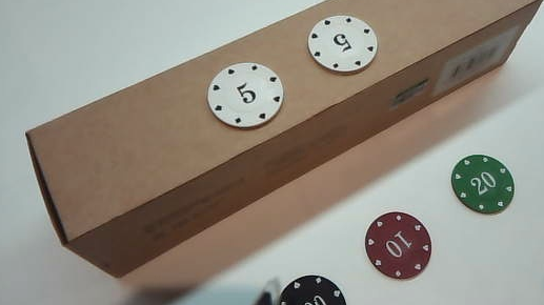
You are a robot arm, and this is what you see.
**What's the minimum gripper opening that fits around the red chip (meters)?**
0.038 m

